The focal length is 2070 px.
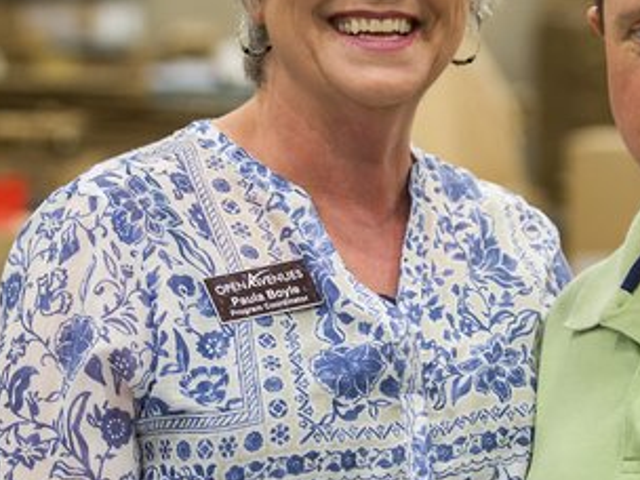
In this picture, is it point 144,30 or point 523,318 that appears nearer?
point 523,318

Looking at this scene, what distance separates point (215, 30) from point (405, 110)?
301 inches

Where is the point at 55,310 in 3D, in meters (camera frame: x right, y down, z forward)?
(-0.20, 0.05, 1.60)

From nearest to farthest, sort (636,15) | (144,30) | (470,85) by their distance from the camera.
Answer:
(636,15) → (470,85) → (144,30)

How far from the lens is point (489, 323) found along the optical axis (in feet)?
5.85

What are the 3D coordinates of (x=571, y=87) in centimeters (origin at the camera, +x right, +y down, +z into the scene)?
(103, -62, 843)

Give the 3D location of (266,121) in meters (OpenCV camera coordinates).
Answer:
(-0.05, -0.10, 1.78)

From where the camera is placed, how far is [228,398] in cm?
162

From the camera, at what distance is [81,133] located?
24.4ft

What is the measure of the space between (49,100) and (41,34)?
6.92 feet

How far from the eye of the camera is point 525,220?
1.93 m

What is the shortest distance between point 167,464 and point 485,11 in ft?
1.71

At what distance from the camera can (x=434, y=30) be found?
5.68ft

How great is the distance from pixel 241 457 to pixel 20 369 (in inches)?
7.3

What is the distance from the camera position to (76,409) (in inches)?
62.4

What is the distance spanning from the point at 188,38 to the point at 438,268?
720 cm

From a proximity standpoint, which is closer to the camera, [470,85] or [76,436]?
[76,436]

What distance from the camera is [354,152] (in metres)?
1.78

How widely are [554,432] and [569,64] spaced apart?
6805 millimetres

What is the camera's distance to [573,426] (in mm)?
1650

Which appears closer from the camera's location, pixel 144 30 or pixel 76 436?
pixel 76 436

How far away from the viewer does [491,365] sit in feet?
5.74

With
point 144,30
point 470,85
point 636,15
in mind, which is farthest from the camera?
point 144,30
